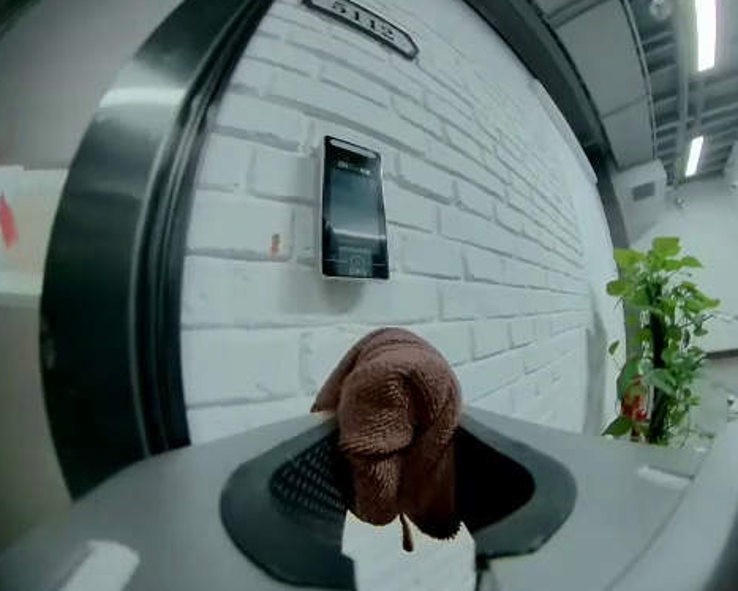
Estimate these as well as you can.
<question>How much distance separates the camera from the surface at (471, 429)?</question>
<answer>7.6 centimeters</answer>
<question>Of the two, the surface at (596, 209) and the surface at (432, 466), which is closest to the camera?</question>
<answer>the surface at (432, 466)</answer>
<question>Could you figure out which of the surface at (256, 368) and the surface at (587, 111) is farther away?</question>
<answer>the surface at (587, 111)</answer>
<question>For this image, determine the depth of the surface at (479, 97).</question>
<answer>51.4 centimeters</answer>
<question>Judge whether the surface at (523, 386) lies more than 20 centimeters away from the camera. Reply YES or NO.</question>
<answer>YES</answer>
<question>What distance is there between the surface at (523, 386) and the surface at (479, 97)?</question>
<answer>77.0 centimeters</answer>
